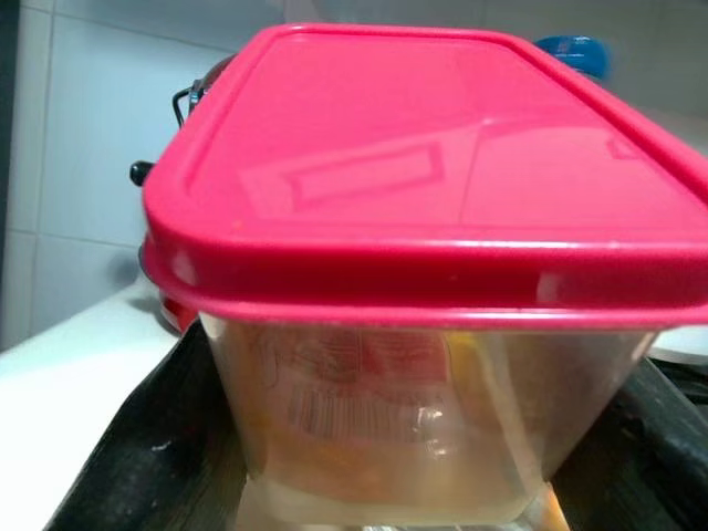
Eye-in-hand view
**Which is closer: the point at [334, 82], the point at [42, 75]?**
The point at [334, 82].

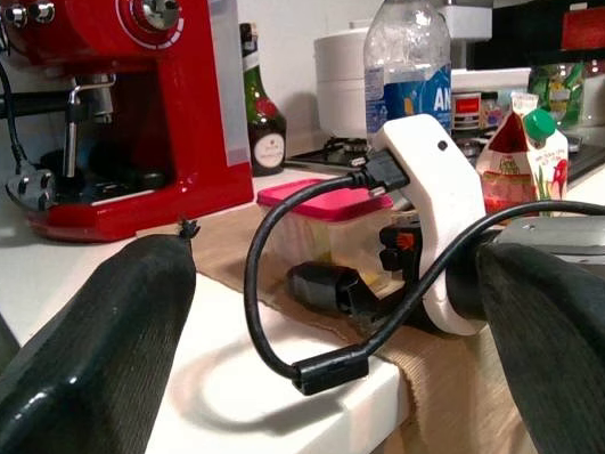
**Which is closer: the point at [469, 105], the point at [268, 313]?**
The point at [268, 313].

